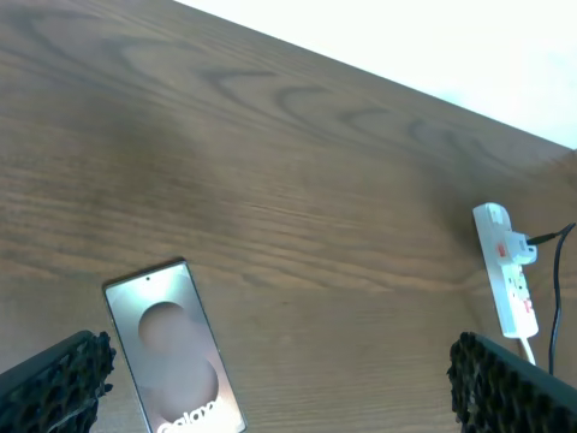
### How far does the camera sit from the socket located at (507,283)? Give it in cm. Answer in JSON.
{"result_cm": 58}

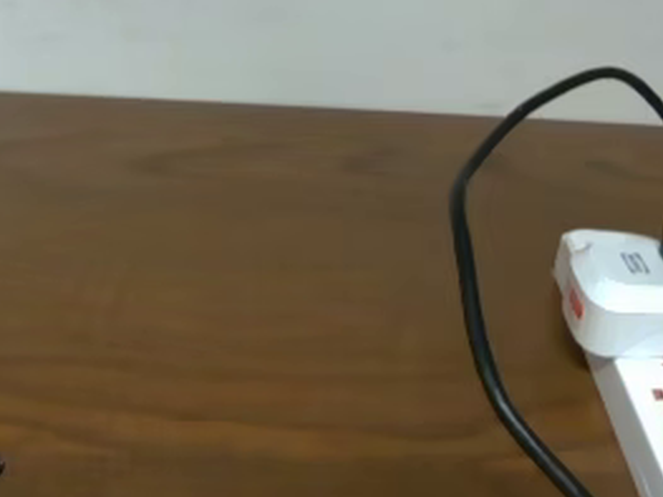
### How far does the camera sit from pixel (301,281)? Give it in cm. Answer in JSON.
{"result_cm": 43}

